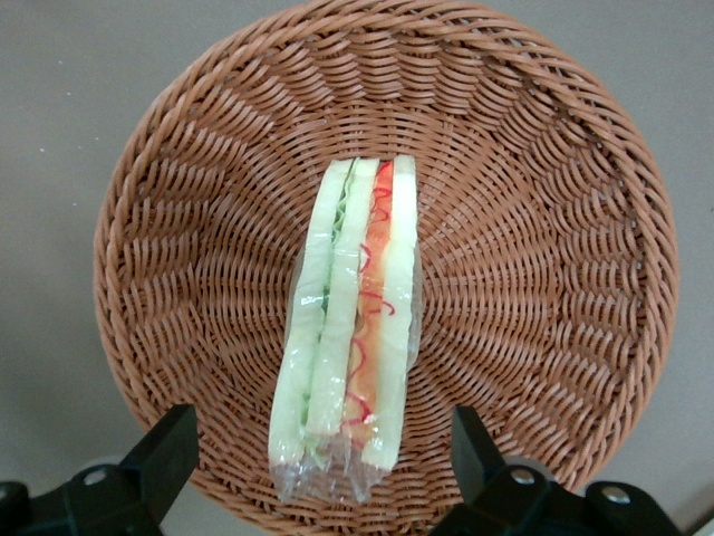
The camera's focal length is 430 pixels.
the depth at the point at (397, 187)? Report lengths in inches. Format: JSON -> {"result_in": 7.7}
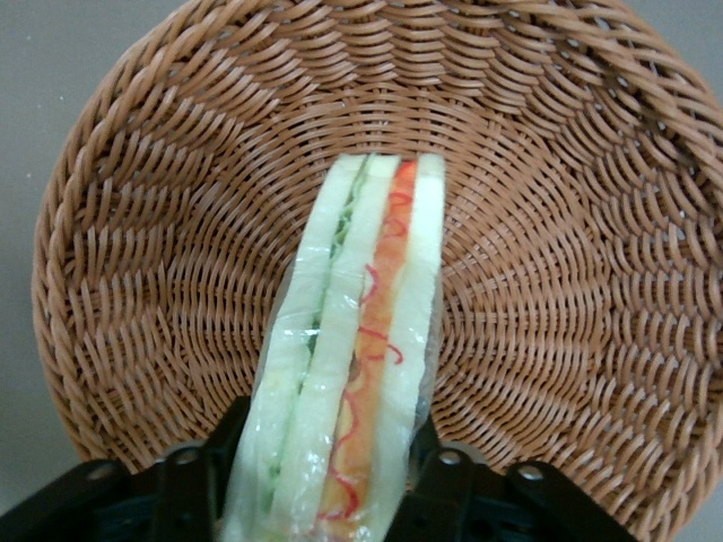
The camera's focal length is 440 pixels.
the depth at the point at (410, 213)? Report lengths in inches. Format: JSON -> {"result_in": 6.0}
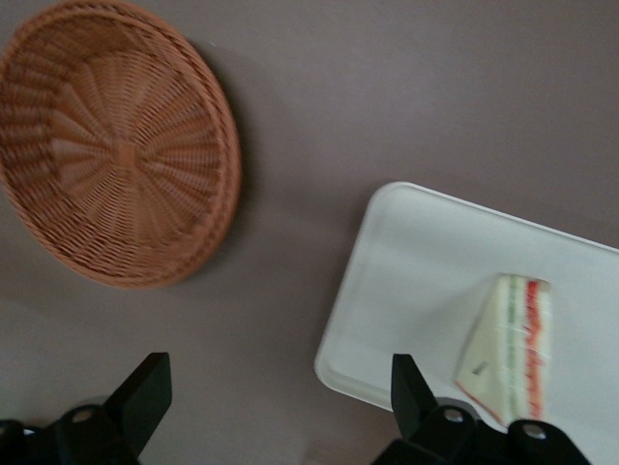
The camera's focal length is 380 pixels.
the depth at the point at (409, 124)? Report lengths in inches. Format: JSON -> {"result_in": 14.8}
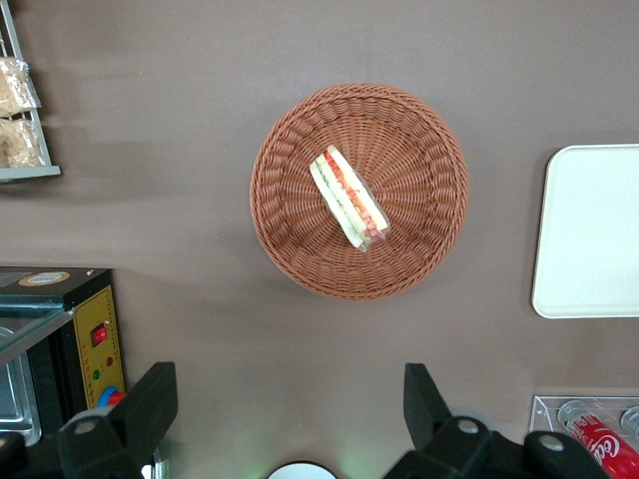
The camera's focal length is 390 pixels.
the depth at the point at (161, 420)? Report lengths in inches. Format: JSON -> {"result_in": 5.3}
